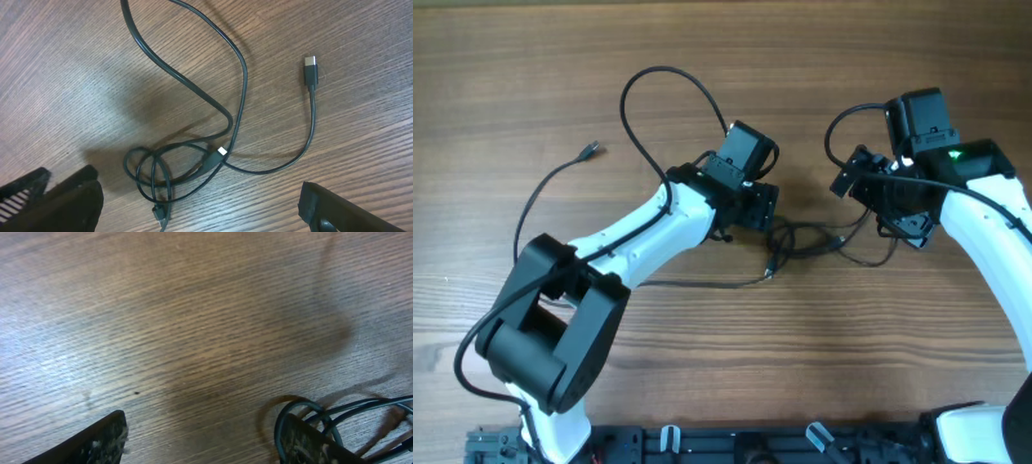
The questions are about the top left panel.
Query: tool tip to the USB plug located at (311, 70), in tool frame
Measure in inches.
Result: right by 3.4; up by 1.4; forward by 3.9
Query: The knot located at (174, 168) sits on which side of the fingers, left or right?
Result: left
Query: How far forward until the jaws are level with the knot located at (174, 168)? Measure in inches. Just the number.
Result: 4.5
